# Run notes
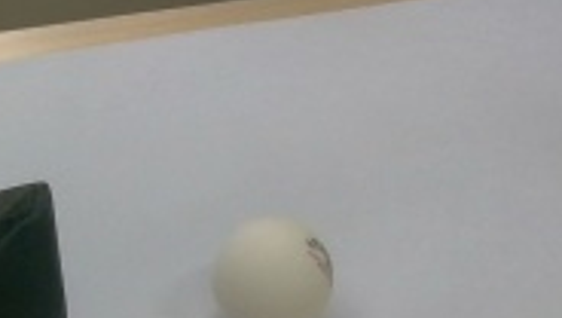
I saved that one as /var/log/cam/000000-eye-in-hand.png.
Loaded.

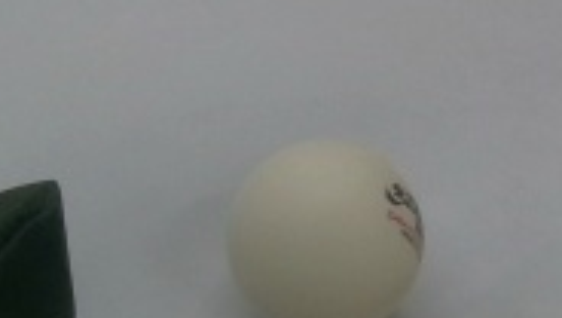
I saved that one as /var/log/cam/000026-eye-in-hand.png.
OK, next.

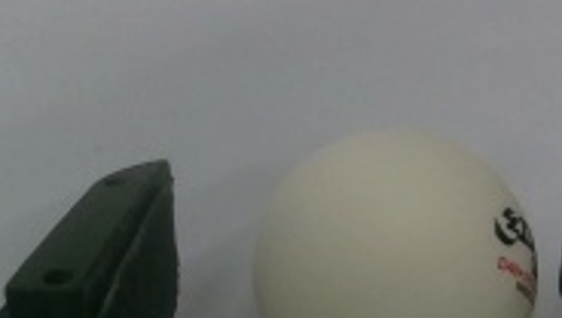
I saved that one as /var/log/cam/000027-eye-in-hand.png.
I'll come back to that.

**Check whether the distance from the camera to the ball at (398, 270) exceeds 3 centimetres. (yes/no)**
yes

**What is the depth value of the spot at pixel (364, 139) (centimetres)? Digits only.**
9.0

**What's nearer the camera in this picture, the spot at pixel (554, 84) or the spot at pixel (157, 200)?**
spot at pixel (157, 200)

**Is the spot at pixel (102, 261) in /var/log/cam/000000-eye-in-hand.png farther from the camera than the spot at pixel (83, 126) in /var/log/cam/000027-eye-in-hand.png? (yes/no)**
yes

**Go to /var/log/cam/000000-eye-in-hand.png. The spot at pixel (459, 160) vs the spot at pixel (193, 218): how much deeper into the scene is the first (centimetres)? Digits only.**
5.6

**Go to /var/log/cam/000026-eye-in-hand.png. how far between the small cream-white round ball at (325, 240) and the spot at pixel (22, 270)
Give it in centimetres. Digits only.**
6.0

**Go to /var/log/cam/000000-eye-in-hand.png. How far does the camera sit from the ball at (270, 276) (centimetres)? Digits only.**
20.4

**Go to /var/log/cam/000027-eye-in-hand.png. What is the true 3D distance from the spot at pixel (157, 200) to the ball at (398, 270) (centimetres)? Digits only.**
3.2

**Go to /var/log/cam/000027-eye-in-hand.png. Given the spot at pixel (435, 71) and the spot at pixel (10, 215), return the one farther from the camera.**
spot at pixel (435, 71)

